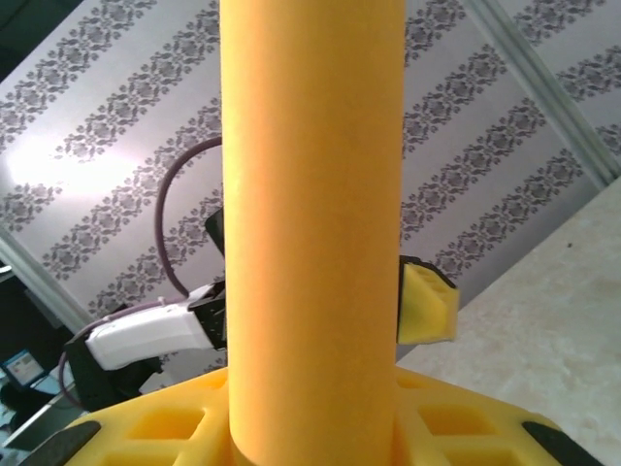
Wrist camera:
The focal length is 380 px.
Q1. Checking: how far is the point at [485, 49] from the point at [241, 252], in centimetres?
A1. 82.6 centimetres.

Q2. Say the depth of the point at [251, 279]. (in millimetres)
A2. 58 millimetres.

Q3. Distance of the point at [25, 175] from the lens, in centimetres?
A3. 74.6 centimetres.

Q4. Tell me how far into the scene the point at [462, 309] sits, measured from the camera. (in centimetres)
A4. 75.7 centimetres.

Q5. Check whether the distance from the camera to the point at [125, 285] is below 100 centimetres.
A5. Yes.

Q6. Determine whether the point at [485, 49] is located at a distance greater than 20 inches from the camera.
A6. Yes.

